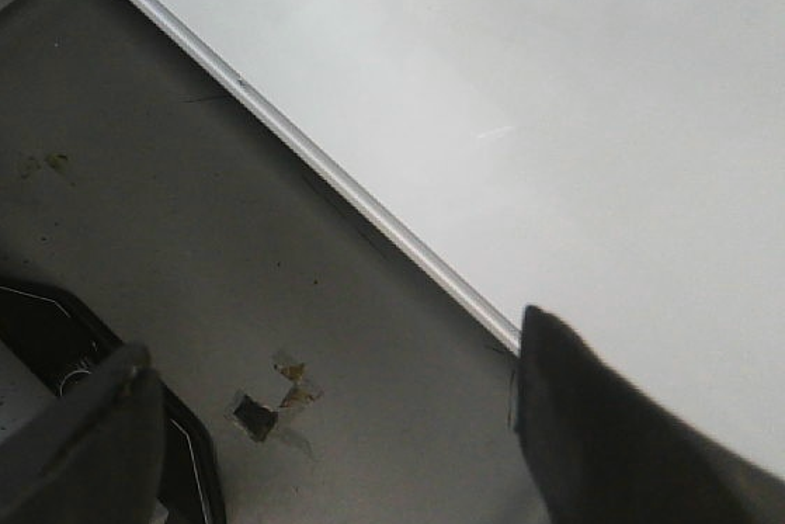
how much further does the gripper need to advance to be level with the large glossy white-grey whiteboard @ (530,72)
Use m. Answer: 0.283 metres
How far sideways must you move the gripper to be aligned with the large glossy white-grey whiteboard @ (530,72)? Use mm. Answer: right: 104 millimetres
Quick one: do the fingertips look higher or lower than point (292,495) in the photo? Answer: higher
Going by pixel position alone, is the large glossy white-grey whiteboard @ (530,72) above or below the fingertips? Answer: above
